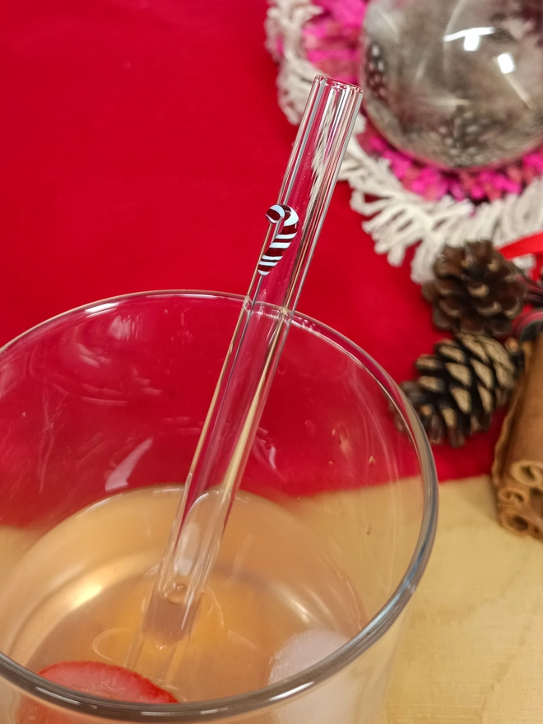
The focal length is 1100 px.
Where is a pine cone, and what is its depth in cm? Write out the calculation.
Location: (463, 385)
Edges: (423, 424), (512, 338)
Apparent span = √((512 - 423)² + (424 - 338)²) = 124 px
Real span ≈ 3.3 cm
Depth = focal length · real span / apparent span = 1100 · 3.3 / 124 = 29.3 cm
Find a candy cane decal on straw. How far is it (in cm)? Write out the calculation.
Location: (280, 237)
Edges: (265, 276), (288, 206)
Apparent span = √((288 - 265)² + (276 - 206)²) = 74 px
Real span ≈ 1.4 cm
Depth = focal length · real span / apparent span = 1100 · 1.4 / 74 = 20.8 cm
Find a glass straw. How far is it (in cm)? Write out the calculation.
Location: (246, 376)
Edges: (151, 676), (341, 84)
Apparent span = √((341 - 151)² + (676 - 84)²) = 622 px
Real span ≈ 12.8 cm
Depth = focal length · real span / apparent span = 1100 · 12.8 / 622 = 22.6 cm
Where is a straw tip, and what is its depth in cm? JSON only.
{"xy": [336, 84], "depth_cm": 20.6}
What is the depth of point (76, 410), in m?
0.250
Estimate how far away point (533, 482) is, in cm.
26.1
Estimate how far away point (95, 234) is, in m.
0.339
